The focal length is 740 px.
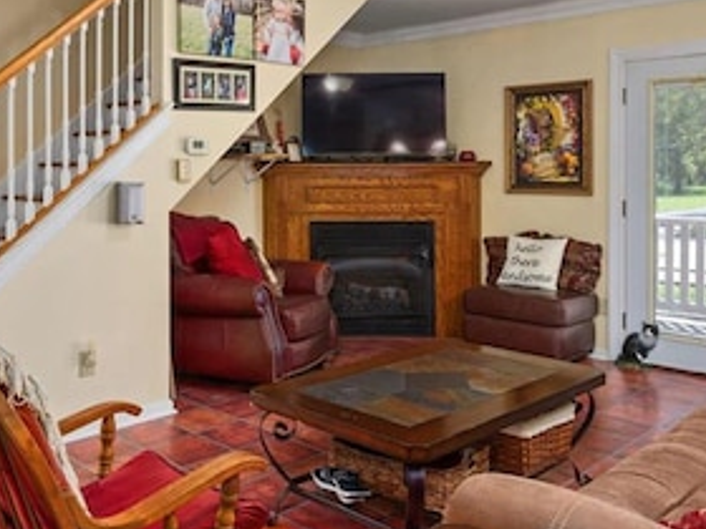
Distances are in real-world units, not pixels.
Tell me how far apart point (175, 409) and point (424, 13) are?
363cm

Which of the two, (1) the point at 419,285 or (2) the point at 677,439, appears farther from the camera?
(1) the point at 419,285

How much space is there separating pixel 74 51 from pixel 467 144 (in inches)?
131

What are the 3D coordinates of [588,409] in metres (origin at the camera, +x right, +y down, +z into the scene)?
(1.14, 0.69, 4.04)

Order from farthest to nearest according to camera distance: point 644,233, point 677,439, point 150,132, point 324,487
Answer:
point 644,233 → point 150,132 → point 324,487 → point 677,439

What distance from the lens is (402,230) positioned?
624 cm

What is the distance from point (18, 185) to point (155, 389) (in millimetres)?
1515

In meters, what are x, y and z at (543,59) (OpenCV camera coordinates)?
(1.44, -1.61, 5.82)

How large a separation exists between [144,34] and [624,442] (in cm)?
334

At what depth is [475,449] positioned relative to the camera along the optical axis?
330cm

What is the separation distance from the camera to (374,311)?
249 inches

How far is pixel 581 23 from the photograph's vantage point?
5.59m

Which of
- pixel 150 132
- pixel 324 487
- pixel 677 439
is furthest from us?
pixel 150 132

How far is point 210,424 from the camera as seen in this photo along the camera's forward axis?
163 inches

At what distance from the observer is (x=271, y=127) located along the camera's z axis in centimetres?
632

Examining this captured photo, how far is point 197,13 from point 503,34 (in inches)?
113

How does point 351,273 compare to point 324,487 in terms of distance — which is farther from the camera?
point 351,273

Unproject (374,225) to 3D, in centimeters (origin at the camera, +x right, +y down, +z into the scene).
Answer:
(15, -35, 623)

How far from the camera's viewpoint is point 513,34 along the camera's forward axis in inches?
234

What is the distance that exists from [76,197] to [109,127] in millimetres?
826

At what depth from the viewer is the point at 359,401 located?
10.0ft

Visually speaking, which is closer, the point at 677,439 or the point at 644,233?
the point at 677,439

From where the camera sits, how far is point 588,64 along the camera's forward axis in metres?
5.60
